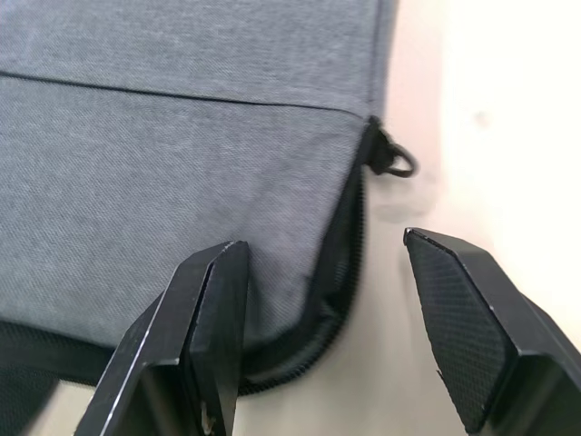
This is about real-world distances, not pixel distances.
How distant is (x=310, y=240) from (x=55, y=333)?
0.071m

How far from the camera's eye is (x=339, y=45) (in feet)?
0.380

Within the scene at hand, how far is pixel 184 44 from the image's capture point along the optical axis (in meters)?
0.119

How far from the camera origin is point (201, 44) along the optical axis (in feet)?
0.391

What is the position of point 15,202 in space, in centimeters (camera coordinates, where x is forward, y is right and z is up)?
(10.5, -8.2, 0.4)

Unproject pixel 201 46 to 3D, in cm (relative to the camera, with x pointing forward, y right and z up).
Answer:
(11.9, -3.0, 5.6)

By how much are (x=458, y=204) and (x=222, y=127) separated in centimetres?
8.0

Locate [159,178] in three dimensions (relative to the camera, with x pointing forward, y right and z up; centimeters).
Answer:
(10.2, -3.8, 1.1)

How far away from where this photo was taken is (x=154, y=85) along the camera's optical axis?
0.114m

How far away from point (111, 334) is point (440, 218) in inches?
3.99

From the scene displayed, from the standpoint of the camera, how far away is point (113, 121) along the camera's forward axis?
0.110 meters

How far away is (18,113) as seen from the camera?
11.7cm

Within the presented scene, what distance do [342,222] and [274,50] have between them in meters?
0.063

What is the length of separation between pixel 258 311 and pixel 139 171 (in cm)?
5.3

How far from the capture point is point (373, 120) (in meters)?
0.106

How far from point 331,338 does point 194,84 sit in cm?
8.8

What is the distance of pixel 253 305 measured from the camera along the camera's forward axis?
0.093 meters

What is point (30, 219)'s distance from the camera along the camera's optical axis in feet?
0.335
